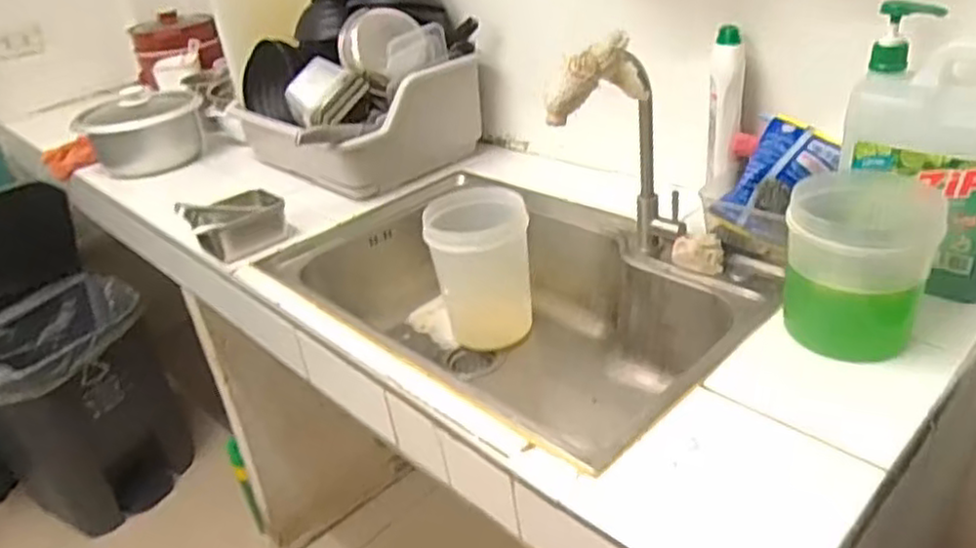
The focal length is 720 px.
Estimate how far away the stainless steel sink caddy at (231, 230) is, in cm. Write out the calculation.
Edge pixels: (183, 219), (284, 202)
True span ≈ 15.8 cm
Span in pixels = √((284 − 183)² + (219 − 202)²) = 102 px
Distance = focal length × true span / span in pixels = 720 × 15.8 / 102 = 111.5 cm
